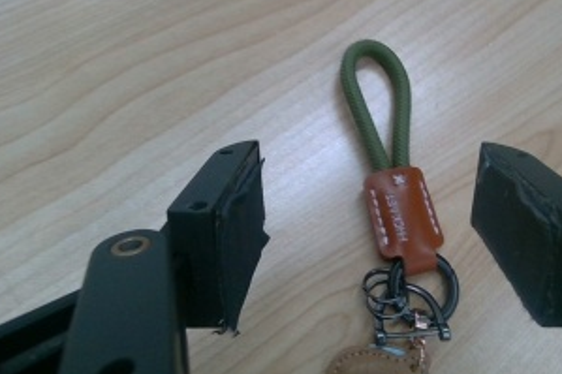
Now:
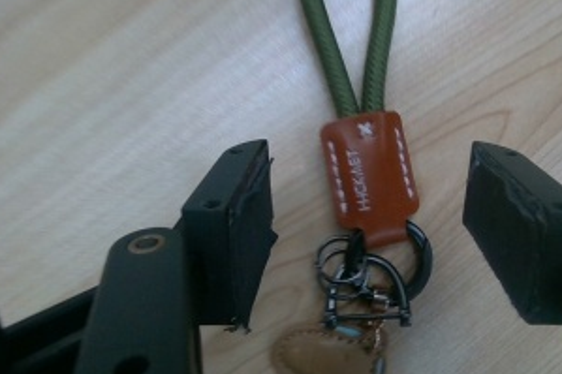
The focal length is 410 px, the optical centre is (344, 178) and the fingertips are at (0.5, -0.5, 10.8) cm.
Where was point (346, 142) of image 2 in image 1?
[385, 188]
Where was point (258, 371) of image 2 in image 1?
out of view
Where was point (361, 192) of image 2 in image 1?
[400, 226]
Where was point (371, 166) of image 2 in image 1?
[405, 206]
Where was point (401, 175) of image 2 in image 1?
[428, 216]
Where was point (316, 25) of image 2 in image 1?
[356, 106]
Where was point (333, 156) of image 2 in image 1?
[375, 201]
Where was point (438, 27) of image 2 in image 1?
[441, 115]
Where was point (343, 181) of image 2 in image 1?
[383, 219]
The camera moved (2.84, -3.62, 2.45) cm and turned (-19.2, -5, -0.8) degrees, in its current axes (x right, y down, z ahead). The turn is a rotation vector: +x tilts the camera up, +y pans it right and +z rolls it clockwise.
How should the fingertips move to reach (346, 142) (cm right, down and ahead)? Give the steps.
Match in image 1: (385, 188)
Lens distortion: small
Corrected for the turn = (385, 188) rotated by (19.2, 5, 0.8) degrees = (426, 46)
Parallax in y = 46 - 142 = -96 px
Pixels from centre = 46 - 178 = -132 px
Depth = (focal length * move down - pixels from centre * move ahead) / parallax = (410 * (-3.62) - (-132) * 2.45) / (-96) = (-1484.2 - (-323.4)) / (-96) = -1160.8 / (-96) = 12.1 cm
Right of the camera = (x - centre x) * depth / focal length = (346 - 344) * 12.1 / 410 = 0.1 cm
Down from the camera = (y - centre y) * depth / focal length = (142 - 178) * 12.1 / 410 = -1.1 cm
Offset = (right, down, depth) - fingertips = (0.1, -1.1, 12.1) - (0.5, -0.5, 10.8) = (-0.4, -0.6, 1.3) cm
If I closed now, would that point be between the fingertips? maybe
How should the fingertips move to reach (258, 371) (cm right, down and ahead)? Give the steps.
Match in image 1: out of view, so can't triangulate
Depth by eye ≈ 12.6 cm
Right of the camera = (x - centre x) * depth / focal length = (258 - 344) * 12.6 / 410 = -2.6 cm
Down from the camera = (y - centre y) * depth / focal length = (371 - 178) * 12.6 / 410 = 5.9 cm
Offset = (right, down, depth) - fingertips = (-2.6, 5.9, 12.6) - (0.5, -0.5, 10.8) = (-3.1, 6.4, 1.8) cm
If I closed now, would that point be between the fingertips? no
